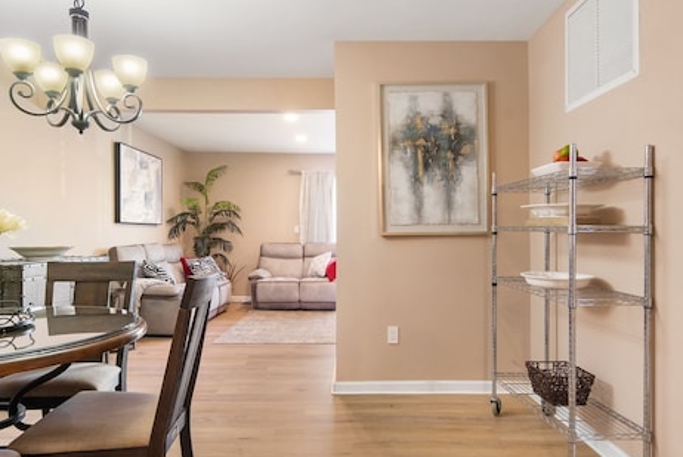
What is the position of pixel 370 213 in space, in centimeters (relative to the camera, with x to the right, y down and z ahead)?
(19, -10, 304)

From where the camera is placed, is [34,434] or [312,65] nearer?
[34,434]

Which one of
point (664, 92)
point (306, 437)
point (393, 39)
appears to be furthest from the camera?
point (393, 39)

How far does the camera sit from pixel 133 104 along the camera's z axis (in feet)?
12.4

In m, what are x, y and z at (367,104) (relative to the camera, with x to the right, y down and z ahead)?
(0.17, -0.84, 3.03)

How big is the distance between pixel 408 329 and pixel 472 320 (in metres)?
0.43

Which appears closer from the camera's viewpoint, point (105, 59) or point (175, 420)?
point (175, 420)

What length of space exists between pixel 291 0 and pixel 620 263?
2157 millimetres

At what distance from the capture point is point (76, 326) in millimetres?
1620

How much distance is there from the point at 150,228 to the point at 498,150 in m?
4.75

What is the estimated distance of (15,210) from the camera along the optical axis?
3.38 m

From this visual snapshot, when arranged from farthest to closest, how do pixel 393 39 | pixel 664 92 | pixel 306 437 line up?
pixel 393 39
pixel 306 437
pixel 664 92

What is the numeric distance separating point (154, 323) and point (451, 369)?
320 centimetres

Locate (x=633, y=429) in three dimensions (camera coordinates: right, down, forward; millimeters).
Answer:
(1228, 846, 1930)

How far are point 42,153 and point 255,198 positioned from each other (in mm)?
3946

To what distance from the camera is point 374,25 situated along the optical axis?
2819 mm

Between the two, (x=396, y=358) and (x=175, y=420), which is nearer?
(x=175, y=420)

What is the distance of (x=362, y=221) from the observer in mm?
3045

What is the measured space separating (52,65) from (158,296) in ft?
9.98

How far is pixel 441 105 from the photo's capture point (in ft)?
9.92

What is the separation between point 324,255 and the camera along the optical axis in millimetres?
7056

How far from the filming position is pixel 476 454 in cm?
221

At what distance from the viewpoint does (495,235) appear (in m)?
2.82
